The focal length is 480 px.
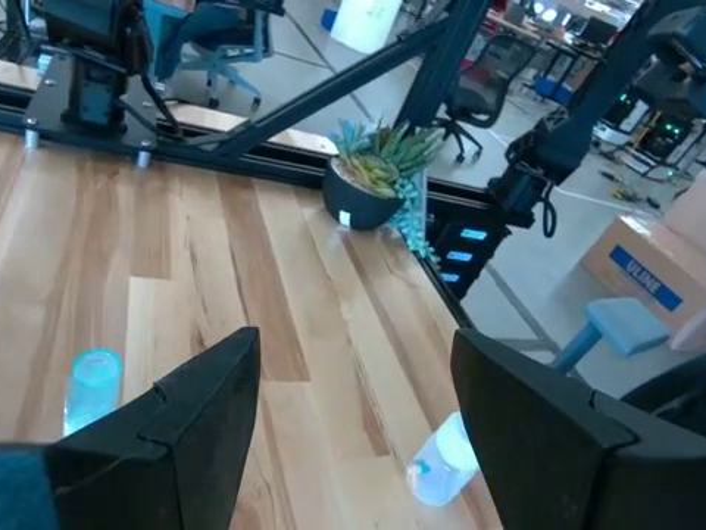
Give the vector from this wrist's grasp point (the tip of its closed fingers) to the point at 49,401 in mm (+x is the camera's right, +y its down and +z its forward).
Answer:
(-180, 59, 154)

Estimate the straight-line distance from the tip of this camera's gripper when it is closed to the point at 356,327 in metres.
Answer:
0.317

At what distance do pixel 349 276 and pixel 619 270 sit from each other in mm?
2726

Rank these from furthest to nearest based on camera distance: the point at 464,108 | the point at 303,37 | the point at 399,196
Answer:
1. the point at 303,37
2. the point at 464,108
3. the point at 399,196

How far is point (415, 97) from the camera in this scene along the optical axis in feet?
1.869

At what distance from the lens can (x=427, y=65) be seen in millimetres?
550

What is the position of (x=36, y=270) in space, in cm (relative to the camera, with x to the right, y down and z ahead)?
(-23.3, 0.4, 33.4)

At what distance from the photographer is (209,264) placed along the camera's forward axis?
0.415 meters

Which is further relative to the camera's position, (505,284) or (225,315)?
(505,284)

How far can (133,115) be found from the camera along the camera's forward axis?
0.497m

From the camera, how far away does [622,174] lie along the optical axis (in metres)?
5.123

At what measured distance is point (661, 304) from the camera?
2547 millimetres

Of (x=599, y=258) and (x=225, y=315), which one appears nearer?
(x=225, y=315)

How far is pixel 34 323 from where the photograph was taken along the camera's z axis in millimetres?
299

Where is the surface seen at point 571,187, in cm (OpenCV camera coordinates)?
(187.2, -66.5, 422.1)

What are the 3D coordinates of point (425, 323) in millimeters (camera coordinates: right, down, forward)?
(70, 57, 472)

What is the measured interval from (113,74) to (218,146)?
12.7 centimetres

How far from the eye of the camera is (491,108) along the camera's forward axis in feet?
12.403

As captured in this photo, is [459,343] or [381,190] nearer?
[459,343]

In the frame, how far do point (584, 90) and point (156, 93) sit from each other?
565mm

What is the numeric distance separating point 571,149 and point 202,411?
742mm

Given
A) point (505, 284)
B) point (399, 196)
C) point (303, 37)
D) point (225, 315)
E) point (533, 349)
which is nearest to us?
point (225, 315)

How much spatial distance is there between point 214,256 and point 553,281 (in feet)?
8.367

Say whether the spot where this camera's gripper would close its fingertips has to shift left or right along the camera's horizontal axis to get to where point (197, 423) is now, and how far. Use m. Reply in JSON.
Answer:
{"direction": "left", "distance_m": 0.024}

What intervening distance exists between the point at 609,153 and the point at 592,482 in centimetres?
612.4

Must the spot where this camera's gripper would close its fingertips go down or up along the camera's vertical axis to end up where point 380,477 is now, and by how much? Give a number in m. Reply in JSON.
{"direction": "down", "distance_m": 0.119}

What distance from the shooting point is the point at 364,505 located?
11.49 inches
